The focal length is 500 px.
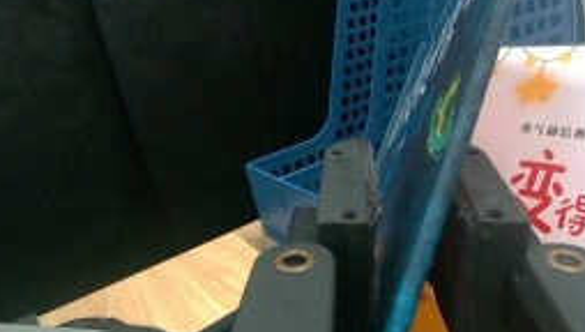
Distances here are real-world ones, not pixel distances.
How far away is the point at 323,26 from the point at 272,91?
0.233 m

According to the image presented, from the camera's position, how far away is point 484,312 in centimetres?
7.6

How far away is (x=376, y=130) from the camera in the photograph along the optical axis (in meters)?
0.551

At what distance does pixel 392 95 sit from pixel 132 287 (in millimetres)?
351

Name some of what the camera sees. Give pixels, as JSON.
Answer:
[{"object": "book cover", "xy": [447, 93]}]

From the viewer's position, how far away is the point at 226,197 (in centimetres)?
139.7

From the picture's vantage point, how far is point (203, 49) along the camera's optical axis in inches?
50.40

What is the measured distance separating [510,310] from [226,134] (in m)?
1.303

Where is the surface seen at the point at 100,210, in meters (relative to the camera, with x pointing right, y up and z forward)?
(-0.445, -0.105, 1.248)

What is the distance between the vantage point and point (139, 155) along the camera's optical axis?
4.154 feet

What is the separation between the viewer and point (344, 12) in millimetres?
605

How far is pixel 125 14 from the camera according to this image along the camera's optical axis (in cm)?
119.6

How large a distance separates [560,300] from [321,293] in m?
0.031

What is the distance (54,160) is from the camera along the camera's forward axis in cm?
117.7

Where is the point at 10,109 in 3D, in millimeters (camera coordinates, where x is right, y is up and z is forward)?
(-581, 119, 1121)

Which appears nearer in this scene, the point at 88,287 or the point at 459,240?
the point at 459,240

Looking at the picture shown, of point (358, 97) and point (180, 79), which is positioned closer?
point (358, 97)

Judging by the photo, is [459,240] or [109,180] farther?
[109,180]
